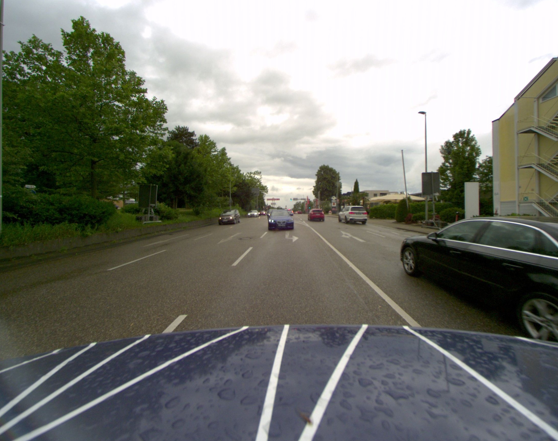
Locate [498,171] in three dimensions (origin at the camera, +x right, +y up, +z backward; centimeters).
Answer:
(2348, 525, -2359)

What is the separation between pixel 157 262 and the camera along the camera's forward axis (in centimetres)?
795

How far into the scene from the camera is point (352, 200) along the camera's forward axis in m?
43.6

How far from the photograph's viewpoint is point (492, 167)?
95.8 feet

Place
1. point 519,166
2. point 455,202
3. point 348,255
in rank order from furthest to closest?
point 455,202 → point 519,166 → point 348,255

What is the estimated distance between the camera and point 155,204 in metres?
16.1

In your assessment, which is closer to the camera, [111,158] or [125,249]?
[125,249]

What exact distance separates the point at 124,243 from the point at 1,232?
4.56 meters

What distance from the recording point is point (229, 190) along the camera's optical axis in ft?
149

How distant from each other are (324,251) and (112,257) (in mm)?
8161

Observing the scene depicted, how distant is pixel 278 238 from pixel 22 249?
972 centimetres

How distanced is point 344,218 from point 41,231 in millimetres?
21404

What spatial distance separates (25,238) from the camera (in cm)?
839

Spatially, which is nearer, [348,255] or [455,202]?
[348,255]

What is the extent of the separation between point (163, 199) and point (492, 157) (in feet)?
133

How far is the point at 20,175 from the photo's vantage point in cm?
846

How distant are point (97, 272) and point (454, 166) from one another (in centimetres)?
3725

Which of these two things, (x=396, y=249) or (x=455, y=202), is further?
(x=455, y=202)

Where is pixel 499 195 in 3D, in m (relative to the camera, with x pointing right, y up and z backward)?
(23.53, 2.68, -23.73)

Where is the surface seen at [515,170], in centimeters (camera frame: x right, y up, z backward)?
(2360, 493, -2197)

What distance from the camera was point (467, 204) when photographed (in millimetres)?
13820

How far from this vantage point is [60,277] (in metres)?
6.58

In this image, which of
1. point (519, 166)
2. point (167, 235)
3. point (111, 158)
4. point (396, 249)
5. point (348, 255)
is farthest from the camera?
point (519, 166)
